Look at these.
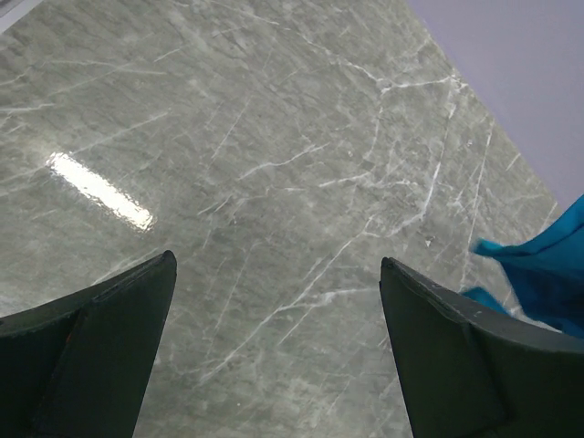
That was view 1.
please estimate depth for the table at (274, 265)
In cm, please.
The camera is 38.6 cm from the table at (274, 265).

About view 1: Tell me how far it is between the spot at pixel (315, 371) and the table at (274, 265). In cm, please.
Around 13.1 cm, point to point.

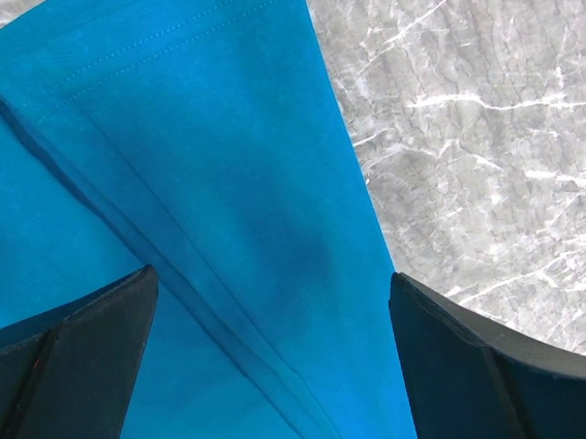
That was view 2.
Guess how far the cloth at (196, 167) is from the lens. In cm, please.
18.3 cm, roughly.

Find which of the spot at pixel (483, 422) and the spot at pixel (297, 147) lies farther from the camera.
The spot at pixel (297, 147) is the farther one.

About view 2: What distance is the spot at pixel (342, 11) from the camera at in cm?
That's 18.6 cm.

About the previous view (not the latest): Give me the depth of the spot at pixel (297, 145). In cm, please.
Somewhere near 41.4 cm.

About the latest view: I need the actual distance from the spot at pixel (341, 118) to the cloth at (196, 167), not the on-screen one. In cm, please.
I get 7.4 cm.

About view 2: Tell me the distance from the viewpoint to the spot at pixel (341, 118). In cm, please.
19.9 cm.

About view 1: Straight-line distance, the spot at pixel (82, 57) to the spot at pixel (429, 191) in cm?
45.0 cm

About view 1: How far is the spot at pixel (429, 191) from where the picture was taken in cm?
Roughly 52.1 cm from the viewpoint.

